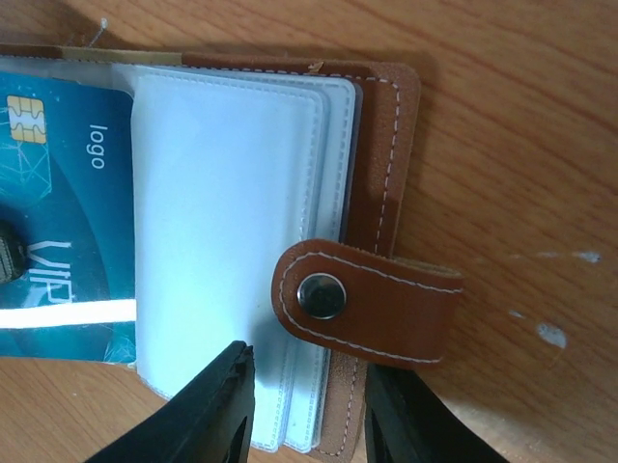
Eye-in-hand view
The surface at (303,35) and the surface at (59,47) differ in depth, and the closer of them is the surface at (303,35).
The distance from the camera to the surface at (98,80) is 4 inches.
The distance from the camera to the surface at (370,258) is 3 inches.
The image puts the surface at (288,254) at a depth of 3 inches.
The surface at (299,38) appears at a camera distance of 3 inches.
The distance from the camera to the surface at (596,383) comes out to 3 inches.
